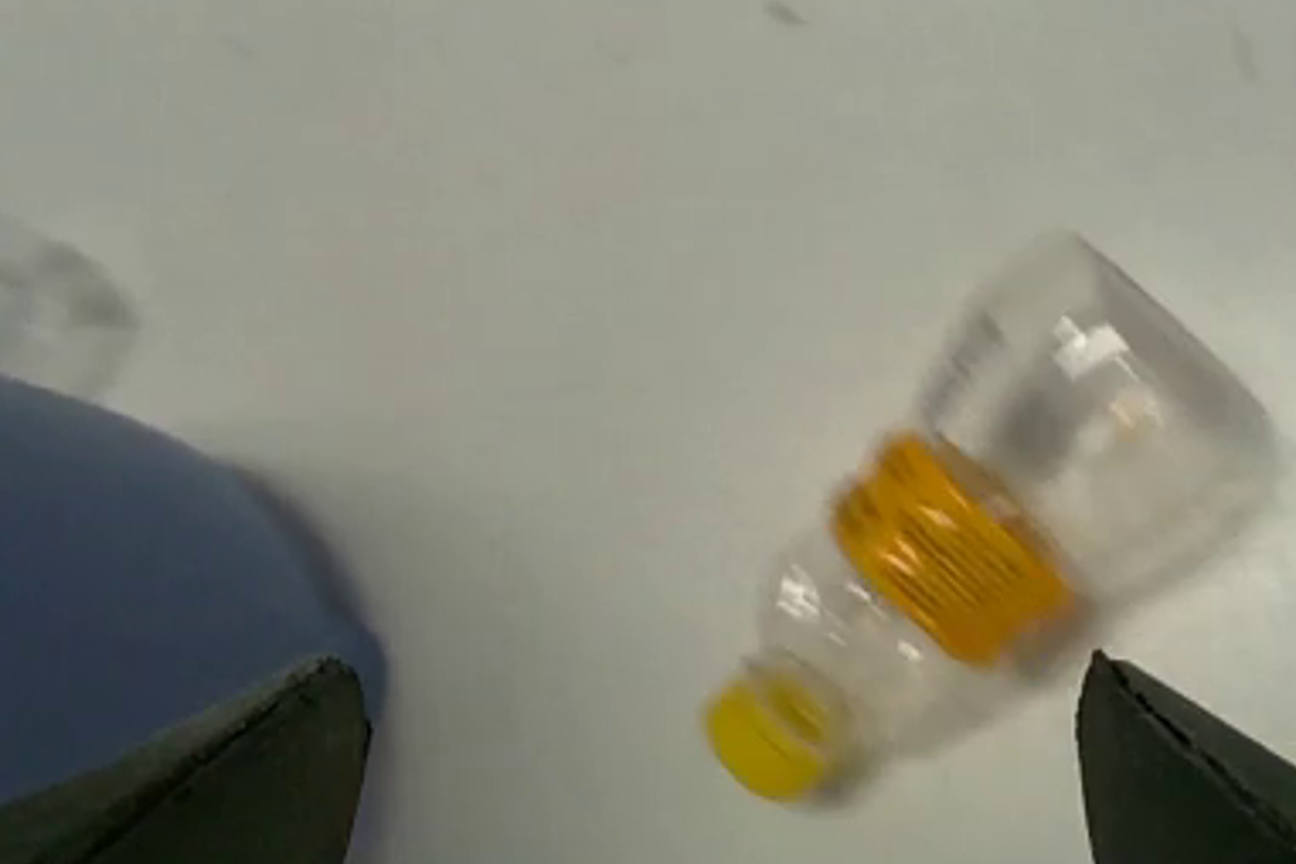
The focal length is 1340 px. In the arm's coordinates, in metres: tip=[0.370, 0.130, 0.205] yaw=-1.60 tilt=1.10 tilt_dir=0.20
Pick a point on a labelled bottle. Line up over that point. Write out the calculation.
Labelled bottle: at (1083, 447)
Going straight down, the gripper lands at: (1076, 732)
Error right in the picture ≈ 0.005 m
Error up in the picture ≈ 0.069 m
Picture right, in the arm's axes = (cos(yaw), sin(yaw)) = (cos(-1.60), sin(-1.60)) = (-0.029, -1.000)
Picture up, in the arm's axes = (-sin(yaw), cos(yaw)) = (1.000, -0.029)
Move = error right × picture right + error up × picture up = 0.005 × (-0.029, -1.000) + 0.069 × (1.000, -0.029) = (0.069, -0.007) m
Goal = tip + move = (0.370, 0.130) + (0.069, -0.007) = (0.439, 0.123) m
Length of the move = √(0.069² + (-0.007)²) = 0.069 m
Lined up before the move (within 0.02 m)? 0.069 ≥ 0.02, so no
